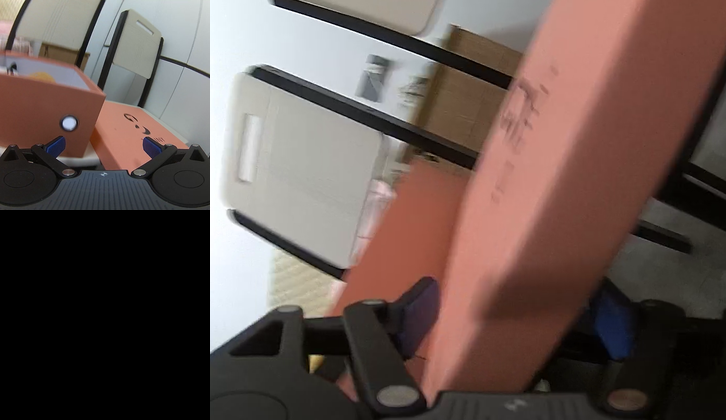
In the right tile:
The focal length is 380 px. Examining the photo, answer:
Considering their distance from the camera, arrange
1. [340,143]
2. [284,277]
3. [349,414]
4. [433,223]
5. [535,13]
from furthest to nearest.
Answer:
[284,277], [535,13], [340,143], [433,223], [349,414]

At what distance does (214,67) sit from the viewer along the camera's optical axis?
1416mm

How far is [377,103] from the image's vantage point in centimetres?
146.7

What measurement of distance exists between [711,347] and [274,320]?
0.103 m

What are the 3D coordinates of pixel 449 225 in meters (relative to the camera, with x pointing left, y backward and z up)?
(0.022, -0.455, -0.018)

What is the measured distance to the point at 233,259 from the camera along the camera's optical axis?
1.761m

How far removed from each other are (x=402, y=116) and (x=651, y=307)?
1.477 m

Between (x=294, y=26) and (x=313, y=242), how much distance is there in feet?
3.579

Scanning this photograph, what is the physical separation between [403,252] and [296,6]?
18.57 inches

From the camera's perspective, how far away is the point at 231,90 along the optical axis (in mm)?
1454

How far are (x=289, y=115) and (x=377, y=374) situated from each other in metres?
0.668

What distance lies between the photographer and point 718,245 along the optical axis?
2.019 ft

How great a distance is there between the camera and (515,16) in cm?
132.9

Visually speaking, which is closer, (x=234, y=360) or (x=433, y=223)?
(x=234, y=360)

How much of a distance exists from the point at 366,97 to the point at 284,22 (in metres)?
0.495

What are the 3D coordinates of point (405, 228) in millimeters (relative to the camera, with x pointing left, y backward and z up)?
(68, -423, -20)

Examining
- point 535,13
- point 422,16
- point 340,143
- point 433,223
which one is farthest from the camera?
point 535,13

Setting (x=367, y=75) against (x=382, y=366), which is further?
(x=367, y=75)

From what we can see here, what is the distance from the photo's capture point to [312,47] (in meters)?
1.387

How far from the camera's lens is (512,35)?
135.5 cm

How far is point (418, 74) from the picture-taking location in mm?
1423

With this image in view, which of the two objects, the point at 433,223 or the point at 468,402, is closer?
the point at 468,402

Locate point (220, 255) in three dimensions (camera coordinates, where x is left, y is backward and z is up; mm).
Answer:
(1325, -1762, -252)
